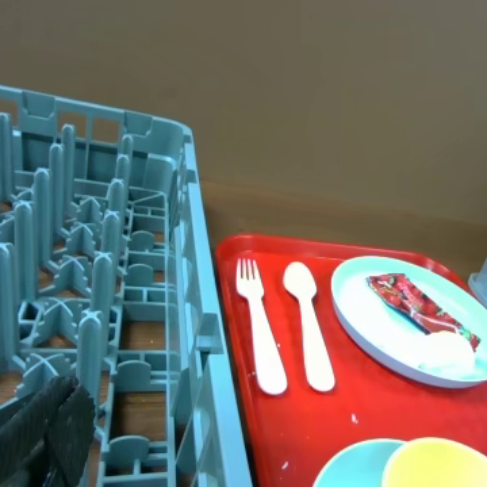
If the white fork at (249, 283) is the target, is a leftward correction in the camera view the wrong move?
No
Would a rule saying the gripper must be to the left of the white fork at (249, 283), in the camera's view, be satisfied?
No
